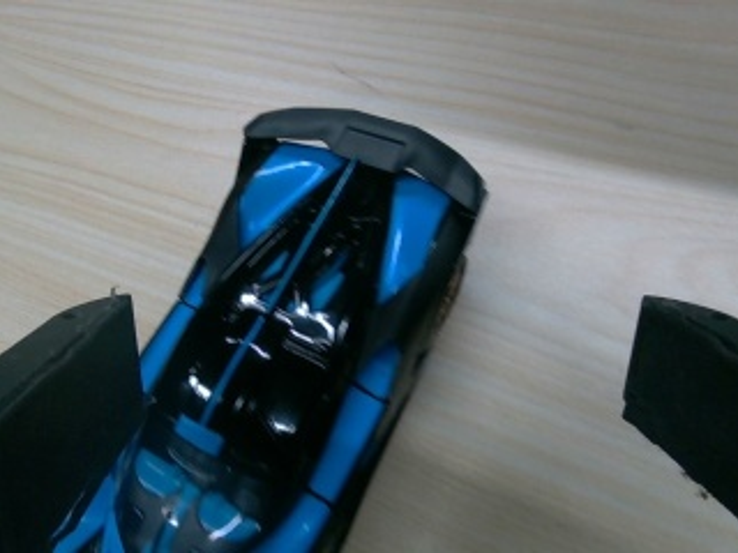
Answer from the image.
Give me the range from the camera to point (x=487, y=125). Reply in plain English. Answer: 16.8 cm, roughly.
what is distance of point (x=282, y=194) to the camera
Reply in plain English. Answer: It's roughly 12.6 cm from the lens.
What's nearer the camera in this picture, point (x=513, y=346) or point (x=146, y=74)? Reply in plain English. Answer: Point (x=513, y=346), it seems.
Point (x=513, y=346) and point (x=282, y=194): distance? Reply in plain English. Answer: Just about 7.4 cm.
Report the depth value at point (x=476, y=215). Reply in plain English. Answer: Its depth is about 12.5 cm.
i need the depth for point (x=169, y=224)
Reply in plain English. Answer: I'd say 16.9 cm.
